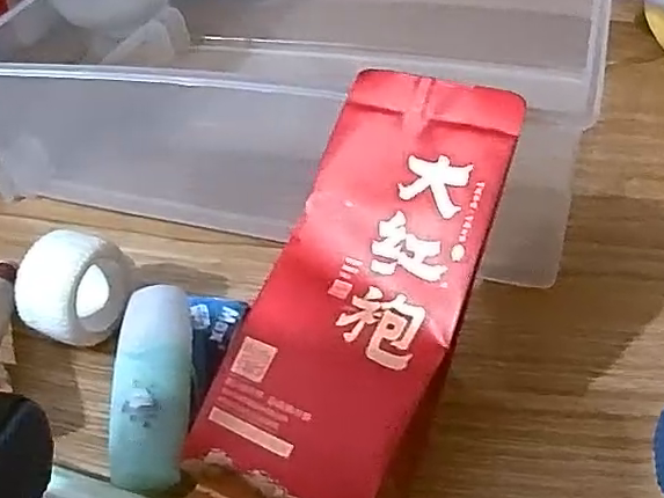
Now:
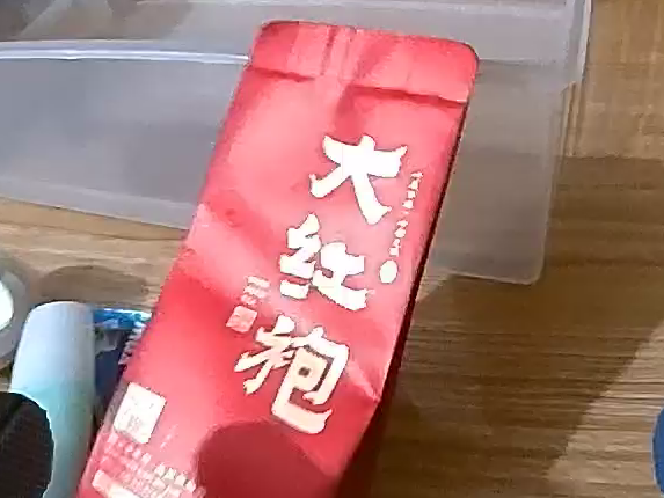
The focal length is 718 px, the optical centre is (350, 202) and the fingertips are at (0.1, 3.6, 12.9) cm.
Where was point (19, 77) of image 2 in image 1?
[115, 96]
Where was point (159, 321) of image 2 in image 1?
[270, 290]
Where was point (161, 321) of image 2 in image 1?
[272, 290]
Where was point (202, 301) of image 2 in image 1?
[306, 275]
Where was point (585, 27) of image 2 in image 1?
[600, 87]
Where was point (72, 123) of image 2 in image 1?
[155, 141]
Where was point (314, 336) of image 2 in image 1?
[398, 301]
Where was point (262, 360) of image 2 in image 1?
[357, 319]
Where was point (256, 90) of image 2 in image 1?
[354, 119]
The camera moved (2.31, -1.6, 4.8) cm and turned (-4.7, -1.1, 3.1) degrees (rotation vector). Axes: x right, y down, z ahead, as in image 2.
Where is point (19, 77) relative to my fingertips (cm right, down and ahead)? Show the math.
Same point in image 1: (115, 96)
Lens distortion: too large to triangulate
Estimated depth ≈ 19.2 cm
Right of the camera ≈ -9.7 cm
Down from the camera ≈ -3.7 cm
Offset = (right, down, depth) − fingertips = (-9.7, -3.7, 19.2) − (0.1, 3.6, 12.9) = (-9.8, -7.3, 6.3) cm
Would closing now pinch that exact spot? no
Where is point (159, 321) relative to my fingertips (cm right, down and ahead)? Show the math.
Same point in image 1: (270, 290)
Lens distortion: small
Corrected for the turn = (270, 290) rotated by (4.7, 1.1, -3.1) degrees = (288, 234)
Disparity in x = 288 − 159 = 129 px
Pixels from centre = 288 − 350 = -62 px
Depth = (focal length × move right − pixels from centre × move ahead) ÷ disparity = (718 × 2.31 − (-62) × 4.8) ÷ 129 = (1658.58 − (-297.6)) ÷ 129 = 1956.18 ÷ 129 = 15.2 cm
Right of the camera ≈ -4.2 cm
Down from the camera ≈ 2.6 cm
Offset = (right, down, depth) − fingertips = (-4.2, 2.6, 15.2) − (0.1, 3.6, 12.9) = (-4.3, -1.0, 2.3) cm
Would closing now pinch that exact spot? no
